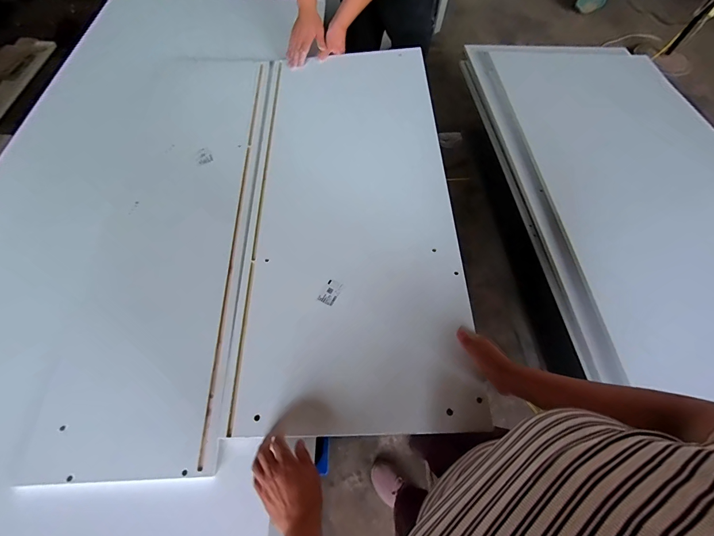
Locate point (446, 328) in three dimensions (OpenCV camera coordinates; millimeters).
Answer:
(179, 120, 653)

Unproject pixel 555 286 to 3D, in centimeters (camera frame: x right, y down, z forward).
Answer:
(66.4, 6.1, 109.5)

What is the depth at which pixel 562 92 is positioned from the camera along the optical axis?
1477 millimetres

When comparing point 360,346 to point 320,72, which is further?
point 320,72

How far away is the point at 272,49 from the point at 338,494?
162.6 centimetres

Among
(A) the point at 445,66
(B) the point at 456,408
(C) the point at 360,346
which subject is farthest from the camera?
(A) the point at 445,66

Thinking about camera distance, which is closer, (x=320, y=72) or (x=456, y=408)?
(x=456, y=408)

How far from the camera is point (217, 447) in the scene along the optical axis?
0.590m

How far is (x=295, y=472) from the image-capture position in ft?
1.598

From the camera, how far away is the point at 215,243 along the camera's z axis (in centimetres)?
88.8

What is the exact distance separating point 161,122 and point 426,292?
0.824 metres

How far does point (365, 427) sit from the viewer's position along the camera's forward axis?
0.581m

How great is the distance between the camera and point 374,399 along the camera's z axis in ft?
1.978

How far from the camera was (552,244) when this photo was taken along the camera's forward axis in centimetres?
107.6

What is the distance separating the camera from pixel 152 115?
0.887 meters

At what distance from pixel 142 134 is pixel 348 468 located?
1236mm

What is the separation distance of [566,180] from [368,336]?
4.315 feet

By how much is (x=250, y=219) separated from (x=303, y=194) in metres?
0.145

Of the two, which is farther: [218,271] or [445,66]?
[445,66]

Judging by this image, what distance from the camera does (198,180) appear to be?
0.868 metres

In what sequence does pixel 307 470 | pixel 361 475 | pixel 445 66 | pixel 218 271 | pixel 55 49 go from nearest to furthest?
pixel 307 470, pixel 218 271, pixel 361 475, pixel 55 49, pixel 445 66

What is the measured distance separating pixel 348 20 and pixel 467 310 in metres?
1.017

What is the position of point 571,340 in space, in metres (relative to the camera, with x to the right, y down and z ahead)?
(0.678, 0.229, 1.038)
